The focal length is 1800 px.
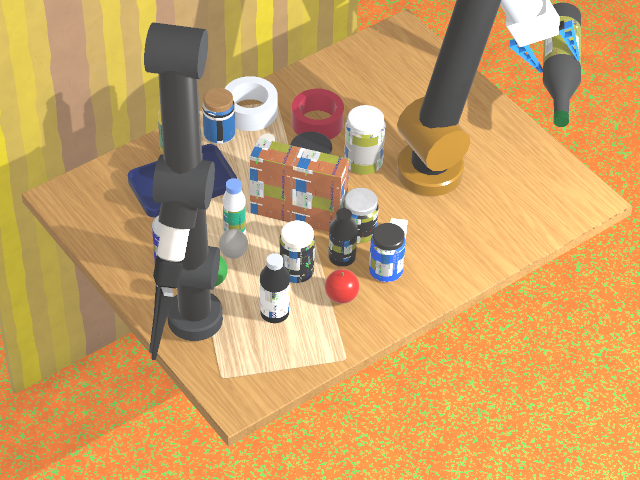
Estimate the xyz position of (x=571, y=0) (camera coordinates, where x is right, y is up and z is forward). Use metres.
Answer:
(0.744, 0.708, 5.339)

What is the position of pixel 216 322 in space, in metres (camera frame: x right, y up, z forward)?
(-0.192, -0.153, 3.346)

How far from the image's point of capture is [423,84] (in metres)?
3.832

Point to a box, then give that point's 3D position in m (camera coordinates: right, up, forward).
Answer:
(297,183), at (-0.043, 0.109, 3.468)

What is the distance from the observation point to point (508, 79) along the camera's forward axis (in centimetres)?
510.6

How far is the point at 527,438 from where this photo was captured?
4.281 metres

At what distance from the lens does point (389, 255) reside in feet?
11.151

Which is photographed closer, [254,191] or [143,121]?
[254,191]

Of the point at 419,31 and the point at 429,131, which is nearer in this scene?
the point at 429,131

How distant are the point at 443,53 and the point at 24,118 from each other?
914mm

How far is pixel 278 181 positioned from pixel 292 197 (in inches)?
1.80

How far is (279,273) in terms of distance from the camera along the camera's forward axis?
3.302 m

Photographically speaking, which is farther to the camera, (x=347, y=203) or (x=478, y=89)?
(x=478, y=89)

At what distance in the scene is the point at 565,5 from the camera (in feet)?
12.131

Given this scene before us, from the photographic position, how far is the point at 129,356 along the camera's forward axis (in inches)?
174.04

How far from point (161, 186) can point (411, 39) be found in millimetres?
1196

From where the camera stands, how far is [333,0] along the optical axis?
162.62 inches

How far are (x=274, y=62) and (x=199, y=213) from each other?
42.93 inches
